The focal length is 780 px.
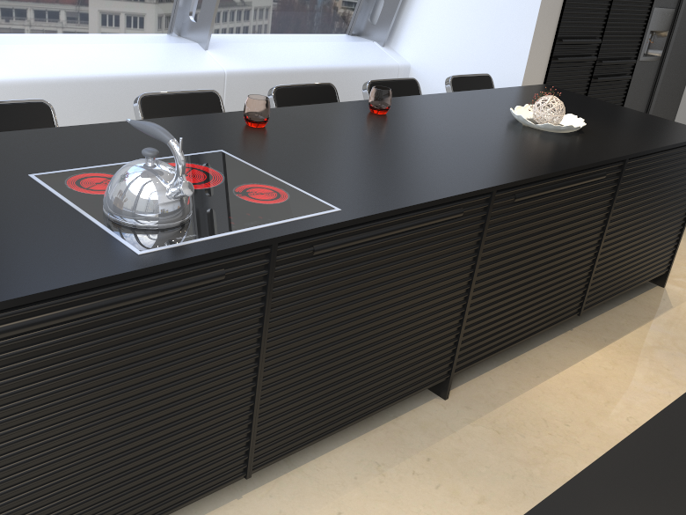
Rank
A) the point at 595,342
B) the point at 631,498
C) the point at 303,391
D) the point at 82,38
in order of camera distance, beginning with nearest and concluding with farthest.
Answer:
1. the point at 631,498
2. the point at 303,391
3. the point at 595,342
4. the point at 82,38

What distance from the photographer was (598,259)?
3.43 m

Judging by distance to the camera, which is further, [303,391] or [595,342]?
[595,342]

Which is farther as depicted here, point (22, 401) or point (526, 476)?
point (526, 476)

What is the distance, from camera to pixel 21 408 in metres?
1.62

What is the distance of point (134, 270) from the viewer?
1.68 metres

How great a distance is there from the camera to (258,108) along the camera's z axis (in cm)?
278

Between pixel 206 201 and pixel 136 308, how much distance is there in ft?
1.52

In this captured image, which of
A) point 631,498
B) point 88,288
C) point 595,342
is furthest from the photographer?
point 595,342

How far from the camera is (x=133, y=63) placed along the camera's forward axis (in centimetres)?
435

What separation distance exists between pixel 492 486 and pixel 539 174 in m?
1.09

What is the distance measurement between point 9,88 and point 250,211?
7.75 ft

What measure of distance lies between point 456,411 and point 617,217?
121cm

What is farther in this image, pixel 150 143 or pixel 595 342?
pixel 595 342

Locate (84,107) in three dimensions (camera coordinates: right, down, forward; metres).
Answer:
(-1.38, -0.80, 4.15)

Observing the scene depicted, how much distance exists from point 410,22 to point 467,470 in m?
3.96

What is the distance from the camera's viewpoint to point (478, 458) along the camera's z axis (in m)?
2.64

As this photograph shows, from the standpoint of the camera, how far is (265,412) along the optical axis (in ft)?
7.23

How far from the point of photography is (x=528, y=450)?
2720mm

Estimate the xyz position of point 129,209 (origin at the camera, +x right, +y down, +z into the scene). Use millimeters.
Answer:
(-513, -114, 1873)

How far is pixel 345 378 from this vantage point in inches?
95.2

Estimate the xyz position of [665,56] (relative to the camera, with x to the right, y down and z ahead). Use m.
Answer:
(2.61, -1.62, 6.32)

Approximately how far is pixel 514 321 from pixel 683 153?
1314 millimetres
